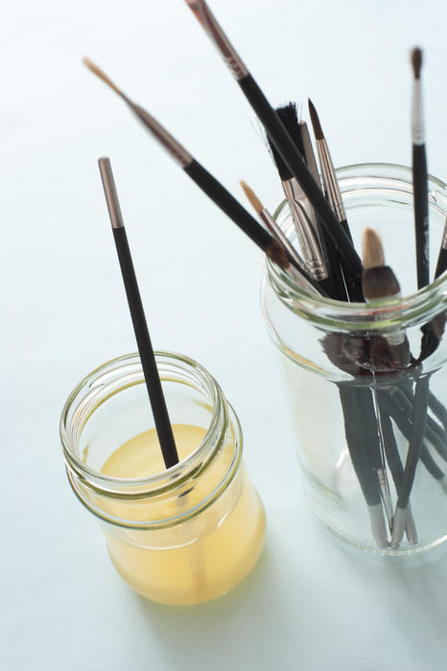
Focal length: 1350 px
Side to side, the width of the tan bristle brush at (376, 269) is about 1.0 cm.
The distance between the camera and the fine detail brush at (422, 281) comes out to 48.0 cm.
